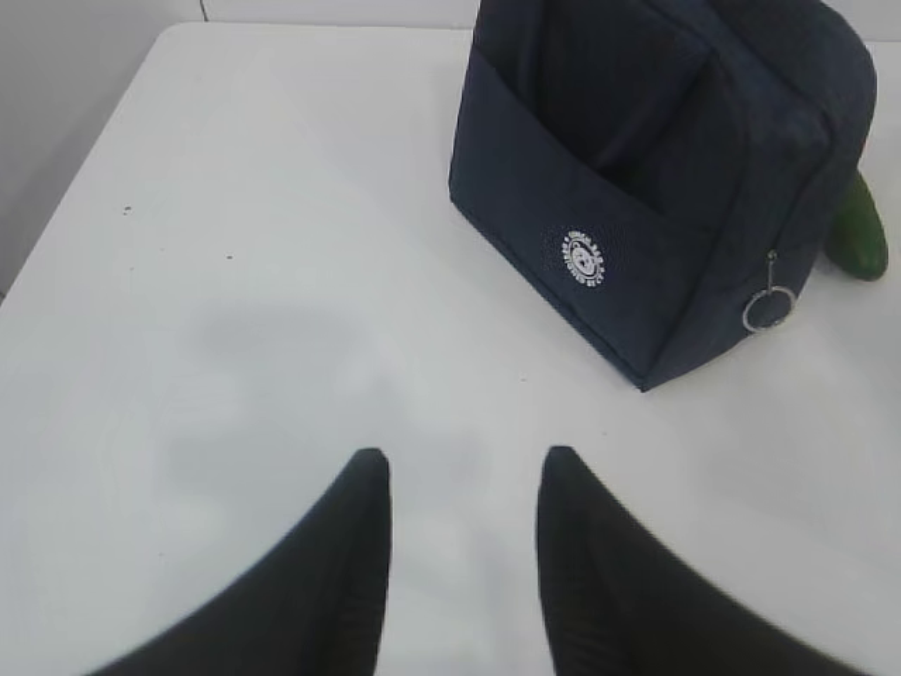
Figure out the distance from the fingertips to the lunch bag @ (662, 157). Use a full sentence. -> The lunch bag @ (662, 157) is located 9.9 inches from the end effector's fingertips.
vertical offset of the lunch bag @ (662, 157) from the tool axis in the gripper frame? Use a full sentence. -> The up/down offset of the lunch bag @ (662, 157) from the tool axis, in the end effector's frame, is 1.0 inches up.
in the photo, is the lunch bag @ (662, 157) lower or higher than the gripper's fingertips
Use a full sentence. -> The lunch bag @ (662, 157) is higher in the photo.
